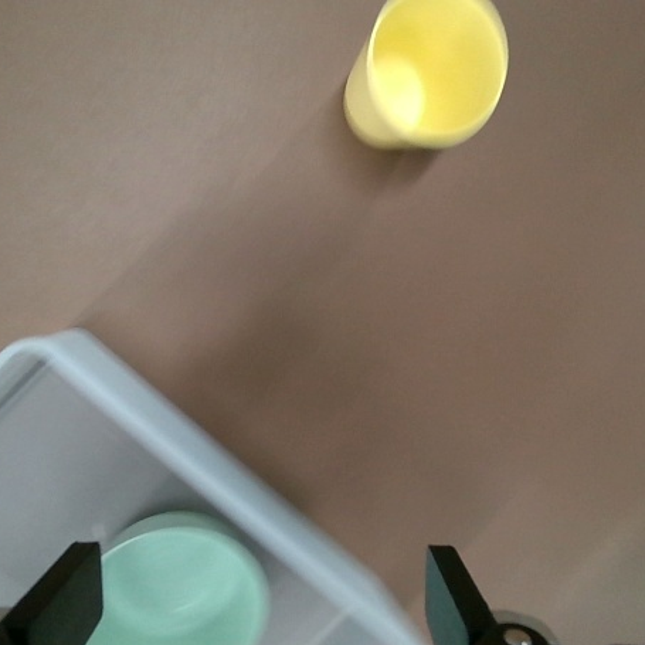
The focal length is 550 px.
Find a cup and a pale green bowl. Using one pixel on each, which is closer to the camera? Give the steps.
Cup: at (430, 70), depth: about 34.1 cm
Pale green bowl: at (184, 617), depth: about 40.0 cm
Compare the depths: 34.1 < 40.0
Closer to the camera: cup
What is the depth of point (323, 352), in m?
0.383
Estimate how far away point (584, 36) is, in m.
0.370
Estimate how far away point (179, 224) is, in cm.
34.6
